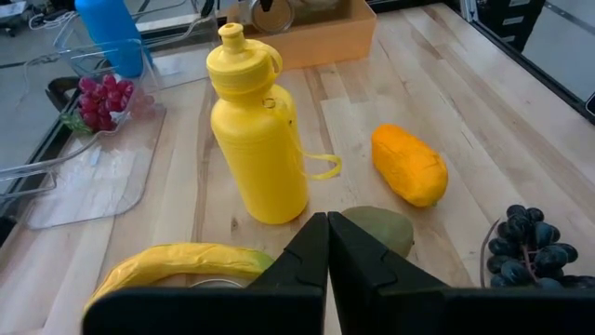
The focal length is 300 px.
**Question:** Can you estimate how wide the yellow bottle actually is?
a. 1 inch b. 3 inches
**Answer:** b.

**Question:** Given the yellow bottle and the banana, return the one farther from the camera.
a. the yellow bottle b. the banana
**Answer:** b.

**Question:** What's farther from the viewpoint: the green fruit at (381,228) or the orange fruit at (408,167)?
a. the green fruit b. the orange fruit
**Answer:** b.

